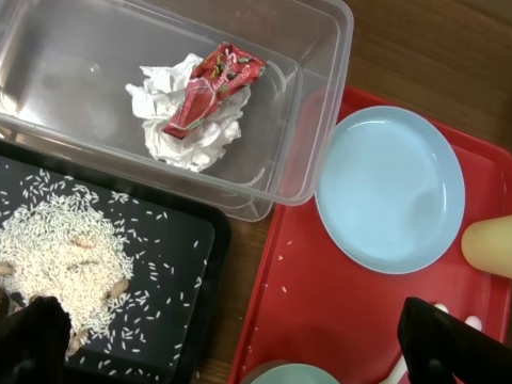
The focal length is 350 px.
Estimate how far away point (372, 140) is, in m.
0.397
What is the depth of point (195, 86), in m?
0.323
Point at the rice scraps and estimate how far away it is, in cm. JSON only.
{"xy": [52, 251], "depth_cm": 31.6}
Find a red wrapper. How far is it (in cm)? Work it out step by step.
Position in the image: (218, 85)
Opposite edges: (192, 71), (220, 102)
Size in pixels = √((220 - 192)² + (102 - 71)²) = 42 px
Actual size ≈ 4.1 cm
Depth = focal length · actual size / size in pixels = 350 · 4.1 / 42 = 34.2 cm
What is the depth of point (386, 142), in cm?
40.1
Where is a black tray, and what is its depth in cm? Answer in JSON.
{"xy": [191, 277], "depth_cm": 34.0}
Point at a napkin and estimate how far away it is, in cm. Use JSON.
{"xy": [190, 153], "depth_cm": 31.0}
